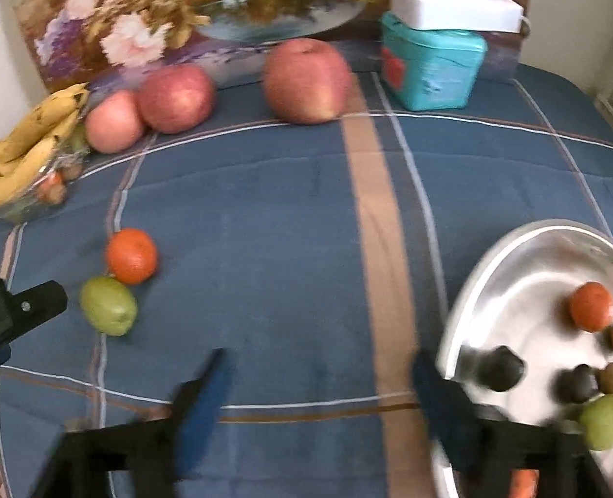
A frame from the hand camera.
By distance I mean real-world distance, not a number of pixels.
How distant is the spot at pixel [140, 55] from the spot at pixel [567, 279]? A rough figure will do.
About 45 cm, straight-line.
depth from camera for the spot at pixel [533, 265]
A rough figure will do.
Depth: 16 cm.
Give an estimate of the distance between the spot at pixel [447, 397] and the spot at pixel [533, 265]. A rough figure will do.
roughly 14 cm
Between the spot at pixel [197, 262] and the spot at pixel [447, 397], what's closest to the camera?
It looks like the spot at pixel [447, 397] is nearer.
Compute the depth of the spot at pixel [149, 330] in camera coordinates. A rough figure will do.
It's roughly 18 cm from the lens.
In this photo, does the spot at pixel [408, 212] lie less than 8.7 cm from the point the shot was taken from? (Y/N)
N
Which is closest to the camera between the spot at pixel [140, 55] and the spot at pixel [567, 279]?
The closer one is the spot at pixel [567, 279].
